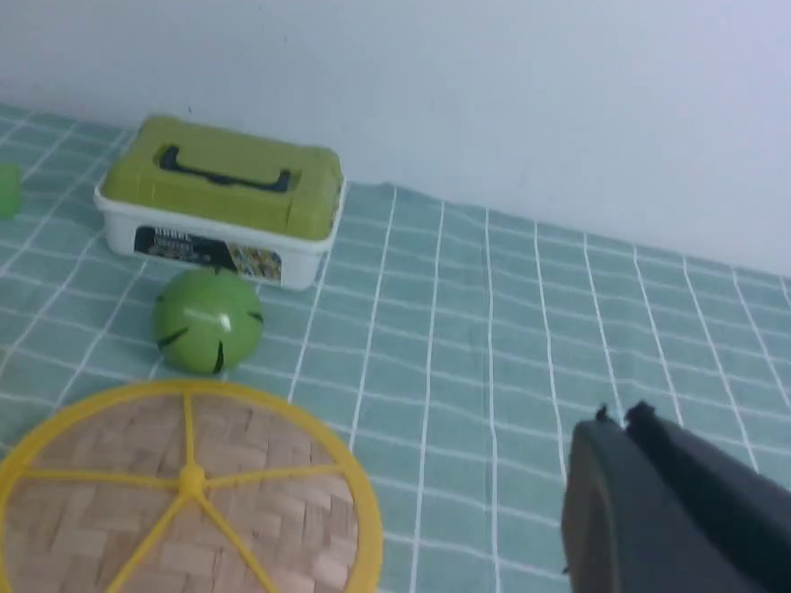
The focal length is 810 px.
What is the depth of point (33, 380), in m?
0.52
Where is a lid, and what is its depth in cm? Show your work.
Position in the image: (201, 171)
Endpoints: (124, 155), (338, 198)
Size in the image = √((338 - 124)² + (198 - 155)²) = 218 px
Real size ≈ 16.5 cm
Distance = focal length × real size / size in the image = 810 × 16.5 / 218 = 61.3 cm
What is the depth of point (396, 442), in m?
0.52
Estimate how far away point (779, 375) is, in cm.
62.0
